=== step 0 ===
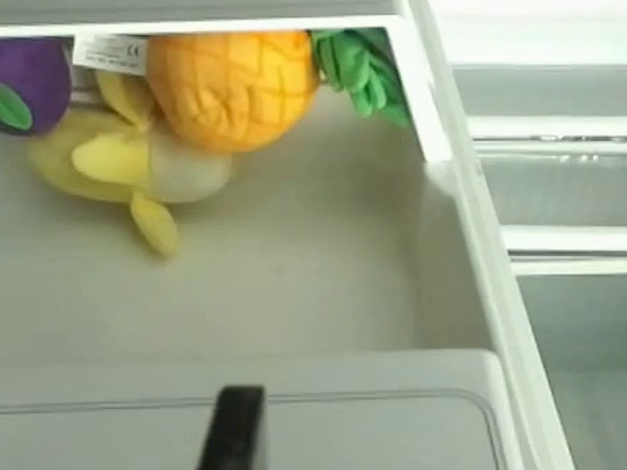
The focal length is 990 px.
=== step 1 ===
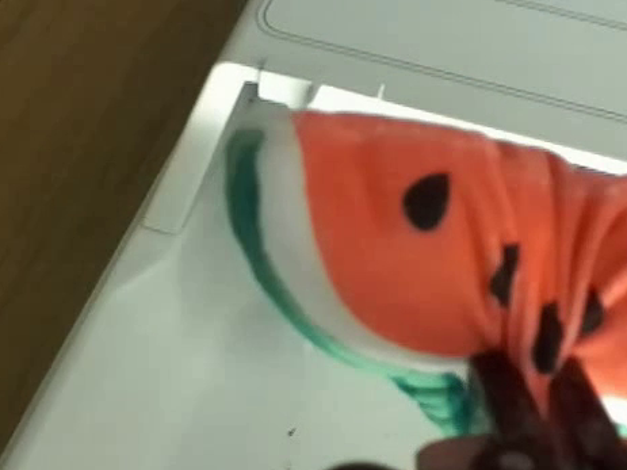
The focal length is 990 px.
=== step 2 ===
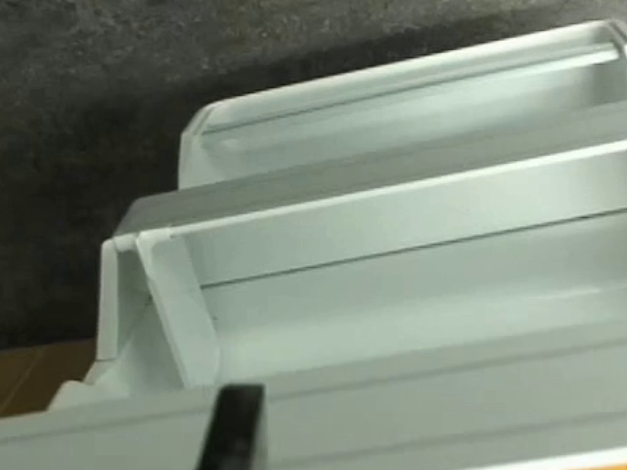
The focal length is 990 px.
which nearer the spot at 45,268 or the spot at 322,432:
the spot at 322,432
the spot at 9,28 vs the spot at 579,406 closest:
the spot at 579,406
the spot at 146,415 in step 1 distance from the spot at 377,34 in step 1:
175 mm
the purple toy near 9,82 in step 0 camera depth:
558 mm
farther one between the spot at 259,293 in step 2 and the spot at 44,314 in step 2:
the spot at 44,314 in step 2
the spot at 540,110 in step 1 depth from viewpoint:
332 mm
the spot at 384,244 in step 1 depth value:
163 mm
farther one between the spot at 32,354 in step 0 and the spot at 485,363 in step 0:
the spot at 32,354 in step 0
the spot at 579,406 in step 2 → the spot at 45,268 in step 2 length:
1195 mm
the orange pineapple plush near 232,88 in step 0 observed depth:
535 mm
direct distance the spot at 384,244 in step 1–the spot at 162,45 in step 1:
680 mm
